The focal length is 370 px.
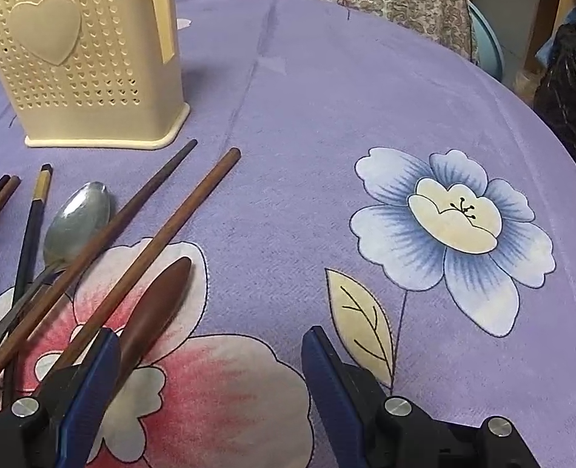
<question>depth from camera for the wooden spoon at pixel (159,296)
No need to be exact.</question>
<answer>~0.15 meters</answer>
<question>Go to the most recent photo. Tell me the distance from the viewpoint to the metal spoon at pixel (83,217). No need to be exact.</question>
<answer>~0.18 meters</answer>
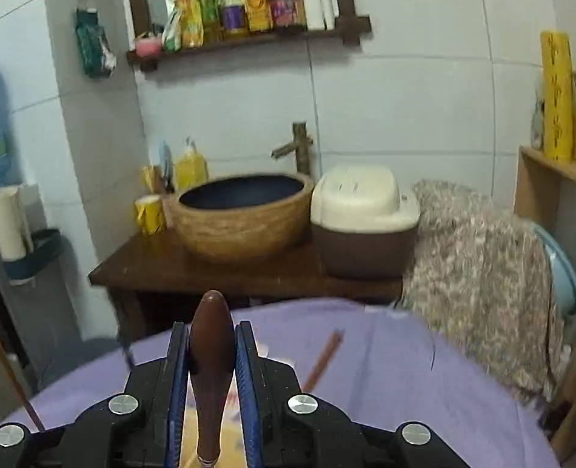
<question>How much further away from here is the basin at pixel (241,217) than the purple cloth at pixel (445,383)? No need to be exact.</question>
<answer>~0.33 meters</answer>
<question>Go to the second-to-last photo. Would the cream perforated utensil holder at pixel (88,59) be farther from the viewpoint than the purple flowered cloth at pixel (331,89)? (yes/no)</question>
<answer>no</answer>
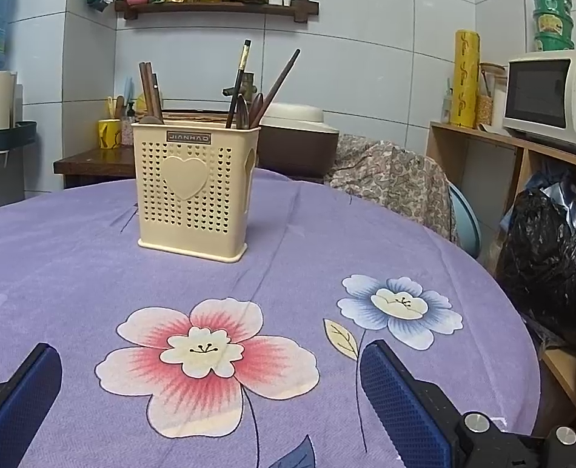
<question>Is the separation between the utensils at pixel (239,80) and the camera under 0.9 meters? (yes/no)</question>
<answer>yes</answer>
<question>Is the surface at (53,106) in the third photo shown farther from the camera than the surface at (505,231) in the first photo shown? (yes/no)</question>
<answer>yes</answer>
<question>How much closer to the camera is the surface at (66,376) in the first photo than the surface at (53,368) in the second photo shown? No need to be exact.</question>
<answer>0.80 meters</answer>
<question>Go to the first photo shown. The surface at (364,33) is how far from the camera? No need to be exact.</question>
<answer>~0.41 meters</answer>
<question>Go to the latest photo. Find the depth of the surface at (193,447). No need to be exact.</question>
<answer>~0.19 meters</answer>
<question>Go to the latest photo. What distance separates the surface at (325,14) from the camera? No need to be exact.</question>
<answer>~1.26 meters</answer>
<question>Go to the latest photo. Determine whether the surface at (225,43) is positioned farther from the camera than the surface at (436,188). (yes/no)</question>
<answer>yes</answer>
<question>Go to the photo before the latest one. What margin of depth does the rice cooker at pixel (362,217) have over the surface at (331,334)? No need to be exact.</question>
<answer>~0.10 meters</answer>
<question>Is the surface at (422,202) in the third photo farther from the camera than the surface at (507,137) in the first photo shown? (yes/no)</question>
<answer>yes</answer>
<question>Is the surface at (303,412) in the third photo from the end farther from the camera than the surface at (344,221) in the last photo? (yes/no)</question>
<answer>no</answer>
